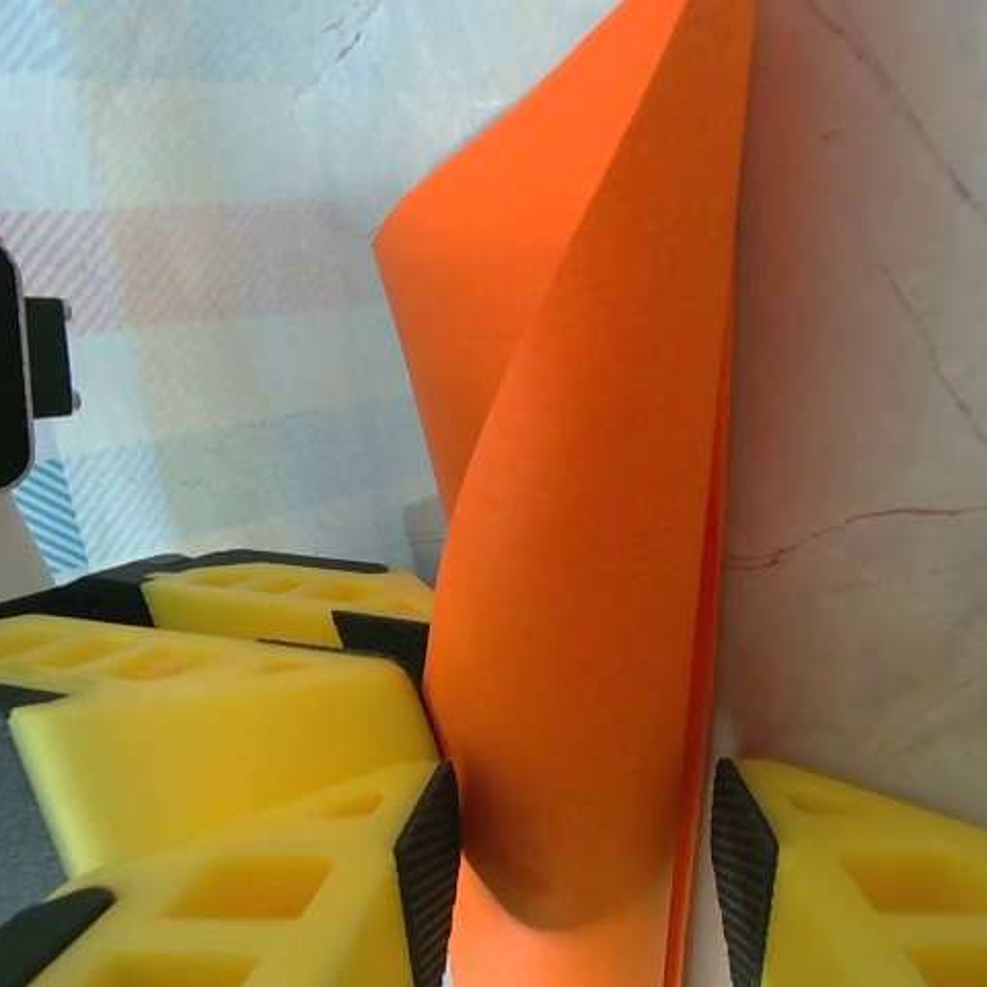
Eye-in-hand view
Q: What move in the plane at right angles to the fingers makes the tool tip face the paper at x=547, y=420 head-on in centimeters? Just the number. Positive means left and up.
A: (0.4, 4.6)
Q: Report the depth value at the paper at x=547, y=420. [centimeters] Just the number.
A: 7.5
